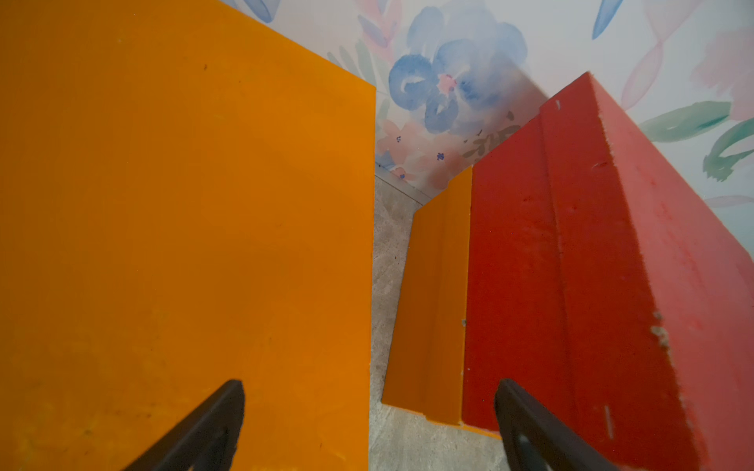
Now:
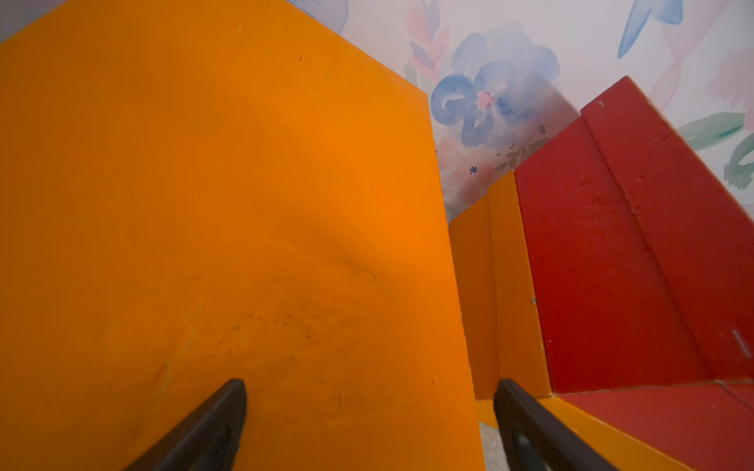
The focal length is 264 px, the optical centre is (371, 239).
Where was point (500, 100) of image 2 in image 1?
[463, 84]
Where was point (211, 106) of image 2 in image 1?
[72, 159]
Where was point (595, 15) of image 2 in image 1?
out of view
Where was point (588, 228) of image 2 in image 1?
[520, 254]
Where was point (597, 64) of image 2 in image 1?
[569, 45]
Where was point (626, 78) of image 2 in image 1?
[587, 74]
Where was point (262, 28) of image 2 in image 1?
[150, 32]
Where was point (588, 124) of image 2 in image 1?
[542, 128]
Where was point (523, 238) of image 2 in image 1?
[467, 249]
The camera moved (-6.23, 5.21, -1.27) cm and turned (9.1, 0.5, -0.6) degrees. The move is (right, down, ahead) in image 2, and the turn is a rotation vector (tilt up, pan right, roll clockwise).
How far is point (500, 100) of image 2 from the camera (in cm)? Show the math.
Match in image 1: (463, 84)
Lens distortion: small, but non-square pixels can throw off triangulation
Depth by eye: about 34.5 cm
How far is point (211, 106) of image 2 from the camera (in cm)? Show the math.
Match in image 1: (72, 159)
Lens distortion: small, but non-square pixels can throw off triangulation
Depth by eye: about 14.9 cm
